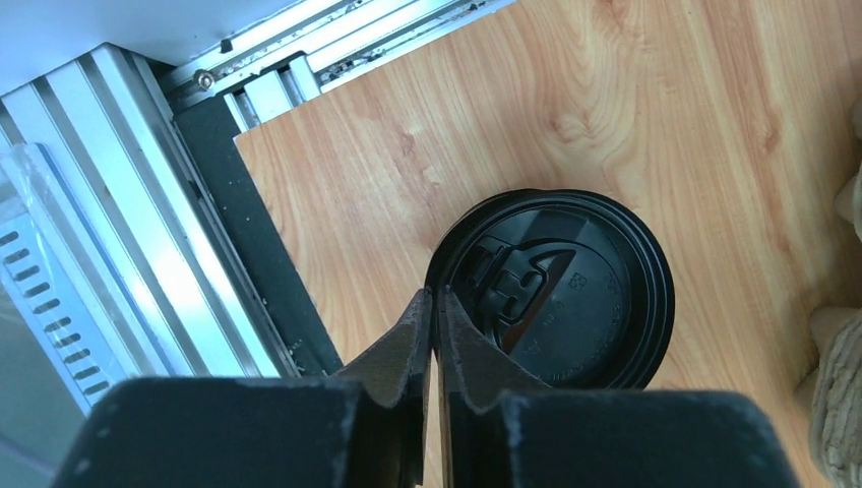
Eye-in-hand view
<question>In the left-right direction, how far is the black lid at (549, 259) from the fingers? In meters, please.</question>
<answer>Right: 0.042 meters.</answer>
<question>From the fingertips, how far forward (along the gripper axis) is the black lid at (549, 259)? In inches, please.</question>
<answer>0.8 inches.</answer>
